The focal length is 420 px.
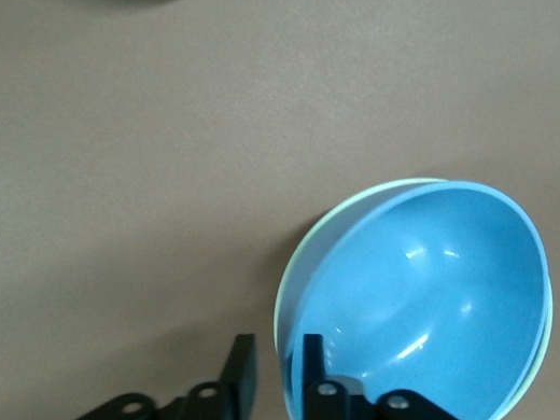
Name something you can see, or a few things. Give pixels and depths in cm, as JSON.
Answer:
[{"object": "blue bowl", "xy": [431, 303], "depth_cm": 22.4}]

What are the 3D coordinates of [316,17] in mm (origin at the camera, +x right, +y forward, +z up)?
(20, 229, 107)

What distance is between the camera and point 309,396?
0.116 meters

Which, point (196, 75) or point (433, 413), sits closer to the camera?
point (433, 413)

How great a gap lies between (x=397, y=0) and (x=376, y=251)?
0.142 meters

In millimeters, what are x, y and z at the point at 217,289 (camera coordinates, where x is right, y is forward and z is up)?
(-36, 243, -45)

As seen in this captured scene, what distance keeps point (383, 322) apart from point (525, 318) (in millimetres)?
71

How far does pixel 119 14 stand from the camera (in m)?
0.225

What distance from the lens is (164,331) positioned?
24.5 cm

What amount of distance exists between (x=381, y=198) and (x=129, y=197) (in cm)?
13.8

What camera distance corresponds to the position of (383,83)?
0.768 feet

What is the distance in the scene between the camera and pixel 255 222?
0.240 metres

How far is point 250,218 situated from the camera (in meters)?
0.239

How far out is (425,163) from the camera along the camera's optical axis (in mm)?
240

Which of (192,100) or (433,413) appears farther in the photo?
(192,100)

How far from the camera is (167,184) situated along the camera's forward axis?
236 millimetres

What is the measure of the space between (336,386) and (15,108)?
0.218m
